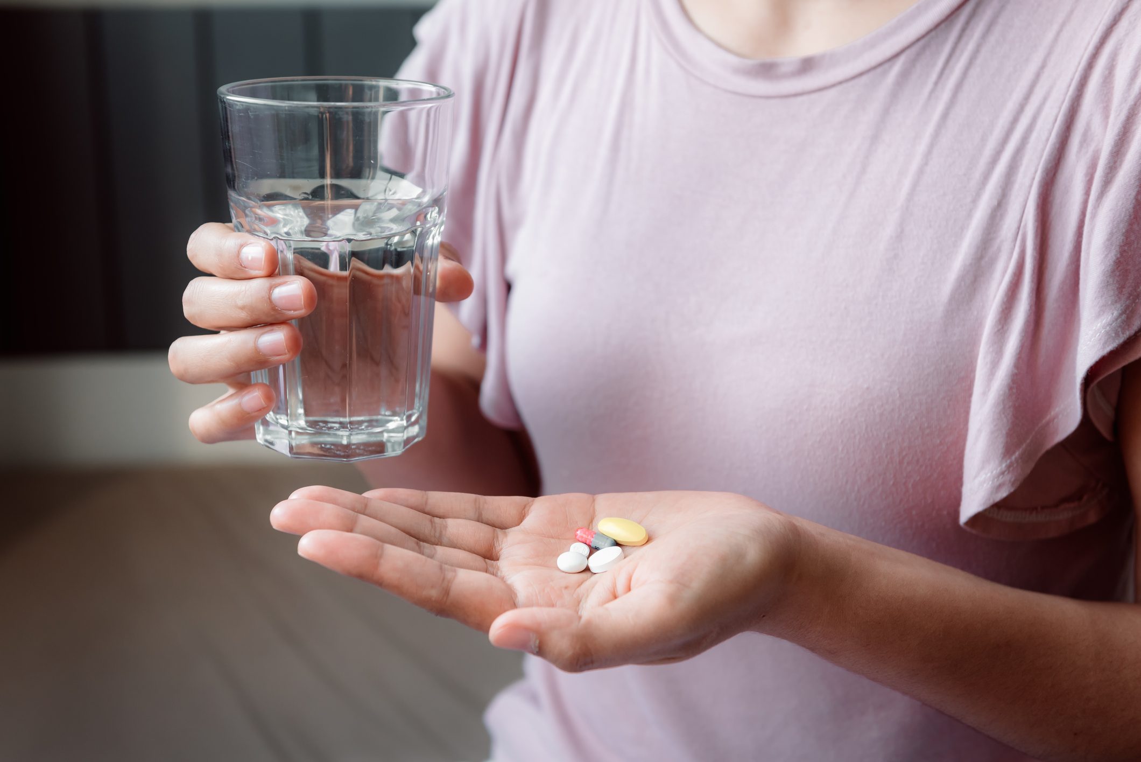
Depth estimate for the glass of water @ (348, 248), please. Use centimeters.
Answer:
52.6 cm
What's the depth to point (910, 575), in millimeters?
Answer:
520 mm
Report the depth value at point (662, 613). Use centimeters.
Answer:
43.4 cm
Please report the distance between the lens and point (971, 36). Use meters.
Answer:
0.560 m
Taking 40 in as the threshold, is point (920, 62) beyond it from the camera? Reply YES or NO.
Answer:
NO
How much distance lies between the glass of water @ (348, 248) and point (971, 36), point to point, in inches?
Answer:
9.6 in
